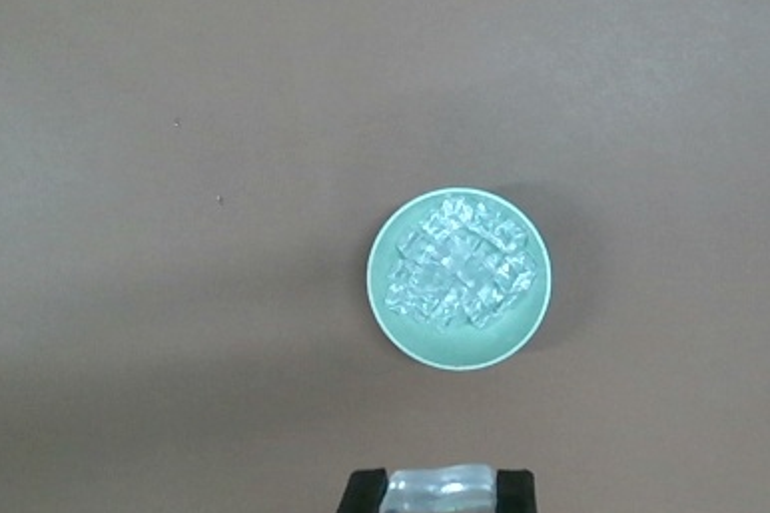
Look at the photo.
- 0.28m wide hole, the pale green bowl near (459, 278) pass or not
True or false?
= true
